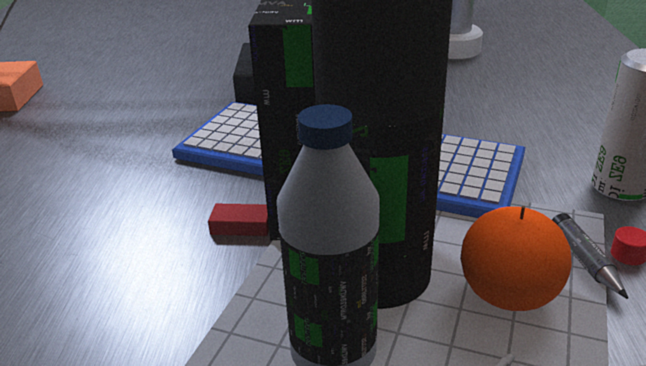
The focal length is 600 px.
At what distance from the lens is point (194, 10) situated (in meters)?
1.16

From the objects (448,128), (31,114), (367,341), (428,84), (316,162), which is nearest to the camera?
(316,162)

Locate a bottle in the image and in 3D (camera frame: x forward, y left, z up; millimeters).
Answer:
(329,245), at (342, -4, -36)

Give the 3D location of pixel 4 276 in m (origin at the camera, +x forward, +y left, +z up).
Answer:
(0.508, 0.269, -0.079)

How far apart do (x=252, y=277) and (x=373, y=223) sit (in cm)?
17.6

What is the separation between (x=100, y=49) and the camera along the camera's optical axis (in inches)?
38.91

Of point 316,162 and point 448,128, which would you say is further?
point 448,128

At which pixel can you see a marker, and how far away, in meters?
(590, 255), 0.477 meters

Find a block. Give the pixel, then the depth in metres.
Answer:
[238, 219], 0.538 metres

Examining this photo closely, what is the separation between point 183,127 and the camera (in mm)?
734

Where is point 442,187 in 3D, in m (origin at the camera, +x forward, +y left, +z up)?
(0.568, -0.112, -0.004)

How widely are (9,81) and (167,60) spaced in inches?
9.16

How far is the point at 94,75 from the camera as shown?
88.9cm

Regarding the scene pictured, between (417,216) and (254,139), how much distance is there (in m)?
0.29

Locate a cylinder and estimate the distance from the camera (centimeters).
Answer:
(629, 245), 48.4 centimeters

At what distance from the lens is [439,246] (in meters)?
0.52

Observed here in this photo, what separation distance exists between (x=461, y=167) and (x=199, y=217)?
0.26 meters

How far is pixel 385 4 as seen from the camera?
336mm

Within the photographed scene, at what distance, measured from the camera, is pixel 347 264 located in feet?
1.15

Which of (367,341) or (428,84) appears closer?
(428,84)

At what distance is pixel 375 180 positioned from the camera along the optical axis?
1.304 feet
